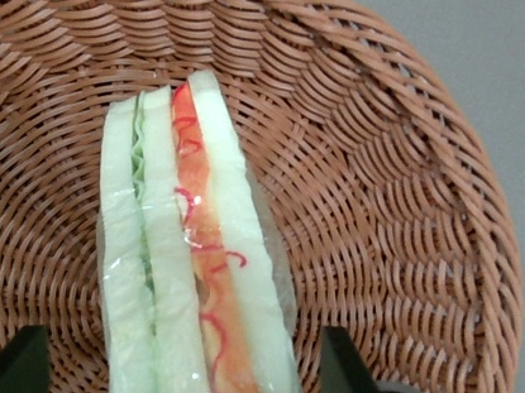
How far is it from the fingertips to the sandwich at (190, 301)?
Roughly 3.6 cm.

